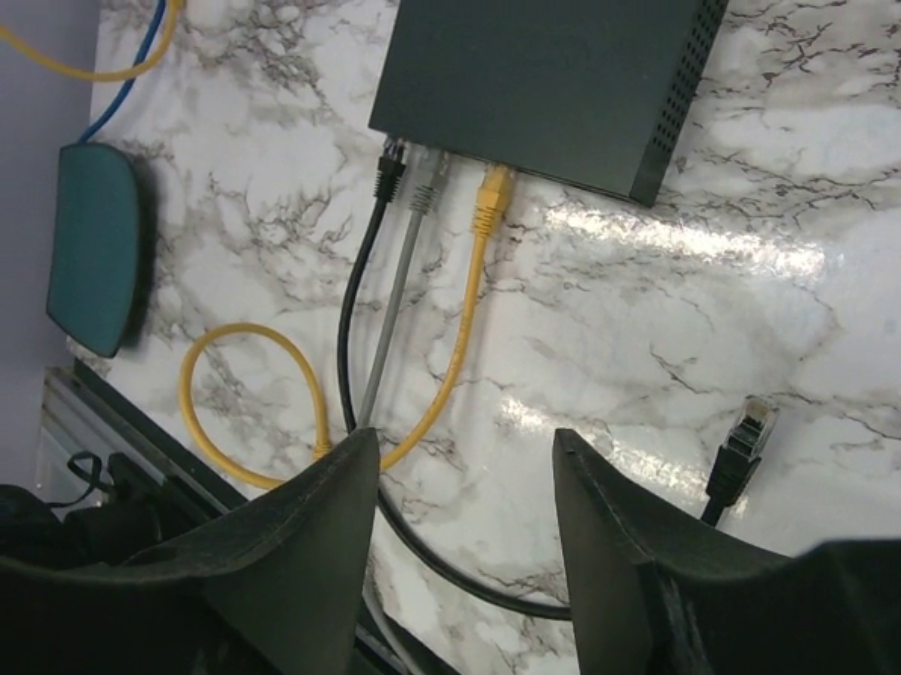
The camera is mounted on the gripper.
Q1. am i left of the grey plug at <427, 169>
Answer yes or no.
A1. No.

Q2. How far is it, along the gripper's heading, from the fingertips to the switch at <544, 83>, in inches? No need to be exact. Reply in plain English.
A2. Moving straight along its axis, the tool tip reaches the level of the switch at <544, 83> after 7 in.

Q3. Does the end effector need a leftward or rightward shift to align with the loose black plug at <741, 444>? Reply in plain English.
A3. Aligning the TCP with the loose black plug at <741, 444> requires a shift to the right.

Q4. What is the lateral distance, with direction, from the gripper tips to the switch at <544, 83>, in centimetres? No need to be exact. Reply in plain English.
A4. The sideways correction needed to align the end effector with the switch at <544, 83> is 3 cm to the right.

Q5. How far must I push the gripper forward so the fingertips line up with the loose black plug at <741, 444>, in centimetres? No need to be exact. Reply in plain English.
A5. Moving straight along its axis, the tool tip reaches the level of the loose black plug at <741, 444> after 3 cm.

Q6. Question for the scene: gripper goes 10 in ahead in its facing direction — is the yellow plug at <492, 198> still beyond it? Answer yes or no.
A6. No.

